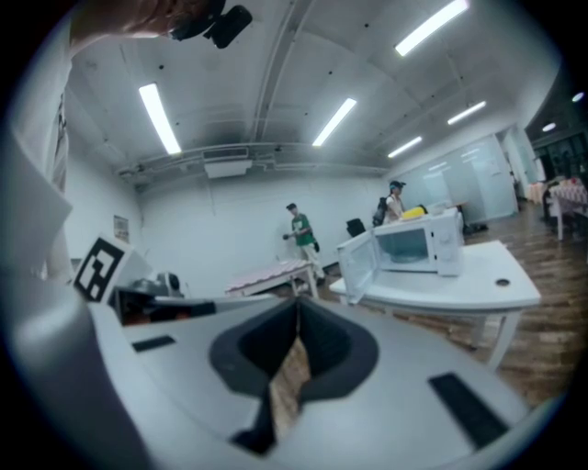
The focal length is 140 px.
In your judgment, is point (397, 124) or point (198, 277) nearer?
point (198, 277)

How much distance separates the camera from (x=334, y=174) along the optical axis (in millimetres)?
4351

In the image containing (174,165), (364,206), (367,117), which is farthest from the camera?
(364,206)

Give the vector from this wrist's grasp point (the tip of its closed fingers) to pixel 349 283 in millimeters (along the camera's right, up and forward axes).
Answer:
(213, -149, 399)

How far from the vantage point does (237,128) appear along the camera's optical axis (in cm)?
234.0

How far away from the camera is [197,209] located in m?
2.749

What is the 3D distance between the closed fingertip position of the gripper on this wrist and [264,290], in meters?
3.196

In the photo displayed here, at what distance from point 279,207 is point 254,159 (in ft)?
4.322

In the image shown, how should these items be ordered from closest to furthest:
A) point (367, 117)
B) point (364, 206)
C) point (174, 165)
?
point (174, 165) < point (367, 117) < point (364, 206)

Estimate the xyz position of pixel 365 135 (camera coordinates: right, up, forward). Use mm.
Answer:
(2292, 3251, 3822)

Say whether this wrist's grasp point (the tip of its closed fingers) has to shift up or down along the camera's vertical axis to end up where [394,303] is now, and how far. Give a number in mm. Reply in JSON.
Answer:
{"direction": "down", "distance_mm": 237}

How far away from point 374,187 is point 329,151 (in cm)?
245.2

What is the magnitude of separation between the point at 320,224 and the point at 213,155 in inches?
119.59

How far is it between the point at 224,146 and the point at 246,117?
74.4cm

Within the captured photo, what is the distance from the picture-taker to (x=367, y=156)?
15.914 feet

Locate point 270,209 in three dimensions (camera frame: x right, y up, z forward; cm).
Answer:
(-66.0, 55.4, 339.0)

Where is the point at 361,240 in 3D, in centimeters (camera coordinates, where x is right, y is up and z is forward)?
(30.5, -3.9, 61.8)

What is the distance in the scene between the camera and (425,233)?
0.475 meters

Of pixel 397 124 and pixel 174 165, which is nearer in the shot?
pixel 174 165

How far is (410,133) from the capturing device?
3492 mm

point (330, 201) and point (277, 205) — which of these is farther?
point (330, 201)

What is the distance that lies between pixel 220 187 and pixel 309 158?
2565 millimetres

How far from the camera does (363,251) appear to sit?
2.099 feet

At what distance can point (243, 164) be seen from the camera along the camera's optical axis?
272.4 centimetres

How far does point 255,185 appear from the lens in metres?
3.332

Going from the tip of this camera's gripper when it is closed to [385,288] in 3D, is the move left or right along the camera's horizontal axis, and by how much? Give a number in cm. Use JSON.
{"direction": "right", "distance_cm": 40.5}

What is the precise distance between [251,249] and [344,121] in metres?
4.117
